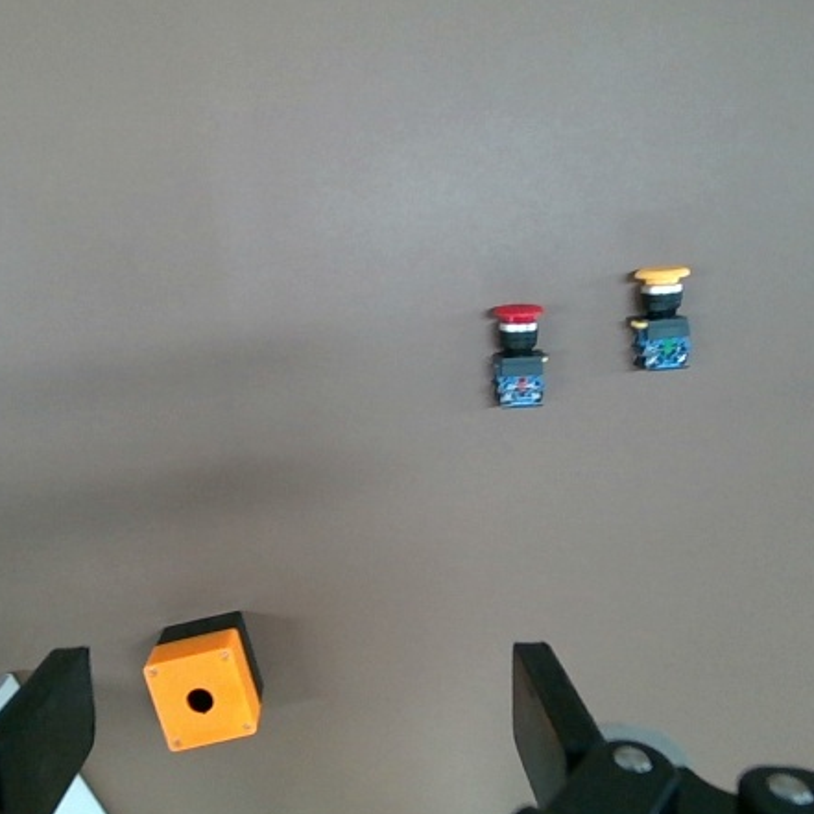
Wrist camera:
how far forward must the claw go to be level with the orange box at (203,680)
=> approx. 371 mm
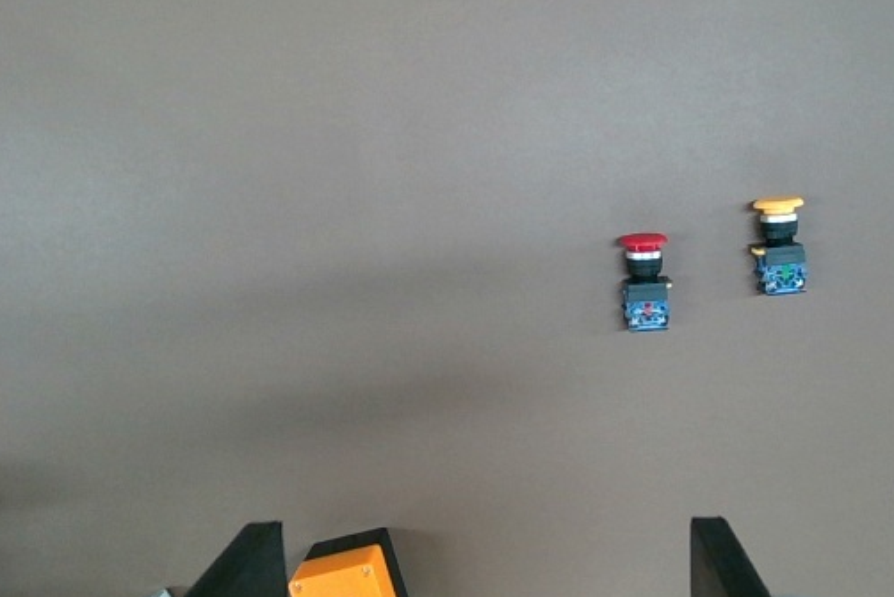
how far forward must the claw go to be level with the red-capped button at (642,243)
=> approx. 393 mm
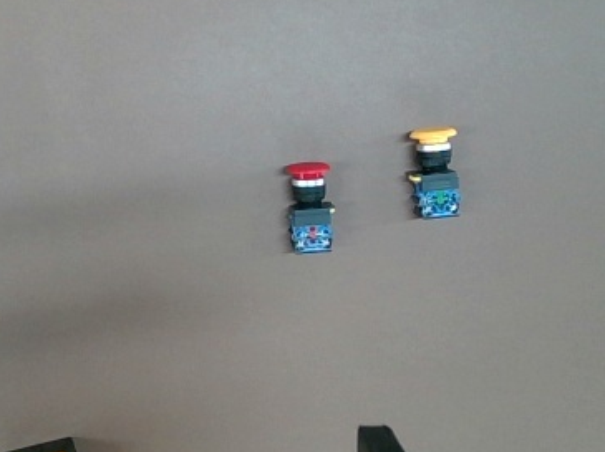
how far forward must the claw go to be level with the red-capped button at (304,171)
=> approx. 394 mm
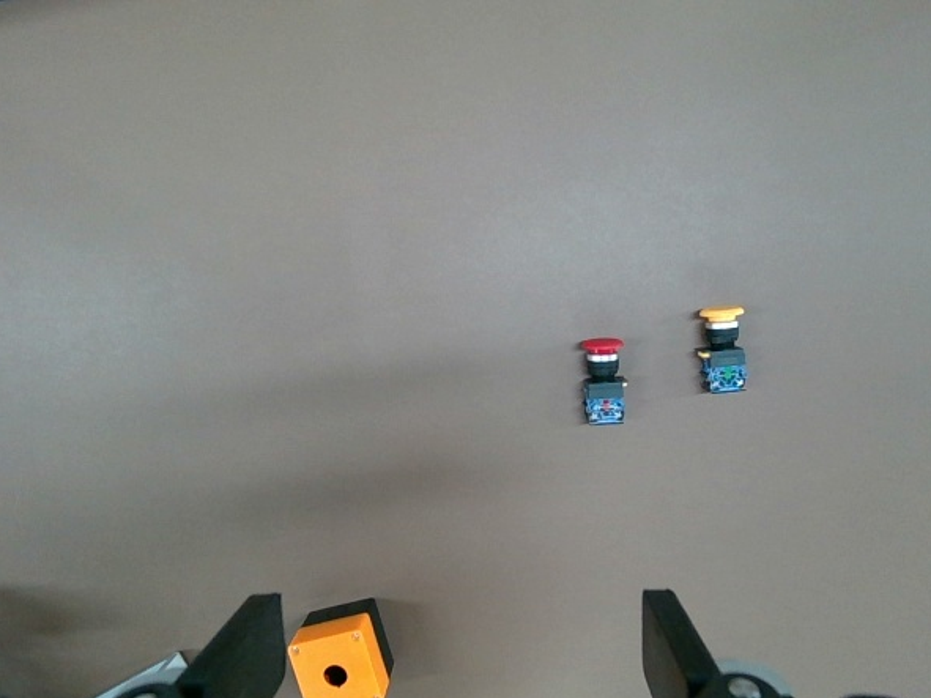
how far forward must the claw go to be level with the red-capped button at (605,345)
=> approx. 392 mm
